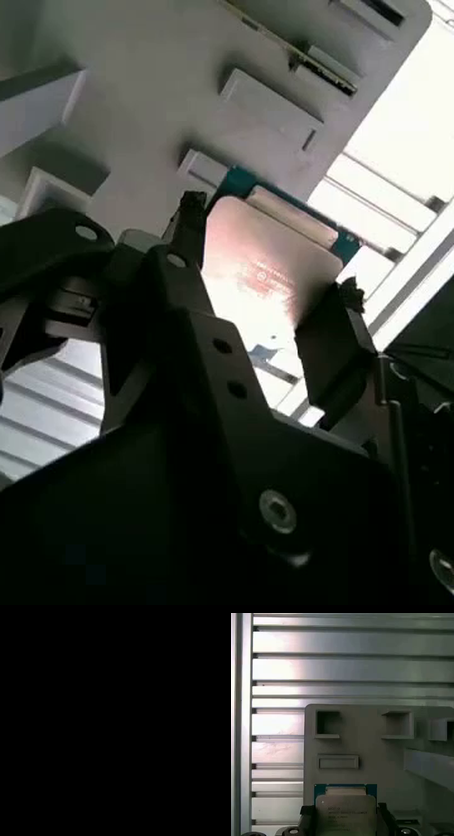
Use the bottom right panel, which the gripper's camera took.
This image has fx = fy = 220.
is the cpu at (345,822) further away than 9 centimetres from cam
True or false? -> True.
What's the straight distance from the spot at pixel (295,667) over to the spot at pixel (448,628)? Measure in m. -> Around 0.223 metres.
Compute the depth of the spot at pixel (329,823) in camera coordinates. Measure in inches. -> Estimated at 5.4 inches.
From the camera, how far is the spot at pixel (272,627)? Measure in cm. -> Maybe 30.3 centimetres.
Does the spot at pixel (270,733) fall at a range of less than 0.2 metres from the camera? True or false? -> False.
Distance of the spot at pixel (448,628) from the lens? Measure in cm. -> Roughly 31.8 centimetres from the viewpoint.
